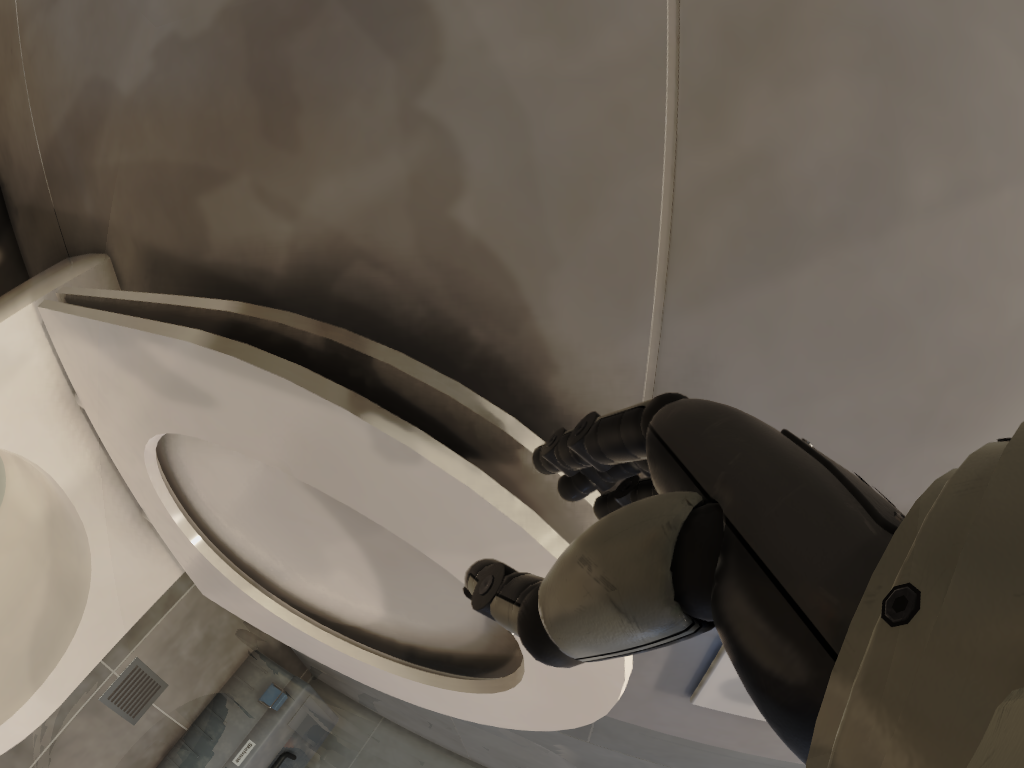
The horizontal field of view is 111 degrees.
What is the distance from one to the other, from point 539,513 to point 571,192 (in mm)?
140

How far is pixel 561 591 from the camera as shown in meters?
0.086

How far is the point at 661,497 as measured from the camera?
0.081 metres

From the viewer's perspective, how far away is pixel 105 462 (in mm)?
404

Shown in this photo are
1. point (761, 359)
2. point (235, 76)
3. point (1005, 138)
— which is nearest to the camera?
point (1005, 138)

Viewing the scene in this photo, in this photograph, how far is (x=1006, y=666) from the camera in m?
0.020

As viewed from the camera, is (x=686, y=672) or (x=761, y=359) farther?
(x=686, y=672)

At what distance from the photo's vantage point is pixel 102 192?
327 mm

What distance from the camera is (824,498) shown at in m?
0.060

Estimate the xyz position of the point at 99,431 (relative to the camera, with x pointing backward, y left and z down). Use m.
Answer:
(-0.351, 0.350, 0.040)

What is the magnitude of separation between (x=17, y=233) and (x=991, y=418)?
99.3cm

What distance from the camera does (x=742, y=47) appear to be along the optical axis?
129mm

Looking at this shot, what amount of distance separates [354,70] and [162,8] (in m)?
0.164

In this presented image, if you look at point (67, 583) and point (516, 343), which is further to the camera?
point (67, 583)

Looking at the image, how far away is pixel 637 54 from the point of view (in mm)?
145

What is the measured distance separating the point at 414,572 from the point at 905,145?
12.75 inches

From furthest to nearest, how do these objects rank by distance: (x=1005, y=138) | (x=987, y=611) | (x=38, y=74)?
(x=38, y=74), (x=1005, y=138), (x=987, y=611)

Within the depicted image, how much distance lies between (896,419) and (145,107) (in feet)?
1.456

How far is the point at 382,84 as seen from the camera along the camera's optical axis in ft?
0.615

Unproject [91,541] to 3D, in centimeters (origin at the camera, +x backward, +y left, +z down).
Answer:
(-39.3, 42.0, 15.7)

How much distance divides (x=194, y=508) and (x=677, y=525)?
44.9cm

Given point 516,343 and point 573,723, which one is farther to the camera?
point 573,723

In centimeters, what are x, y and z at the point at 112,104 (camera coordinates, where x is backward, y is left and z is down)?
(-26.6, 28.8, -20.2)
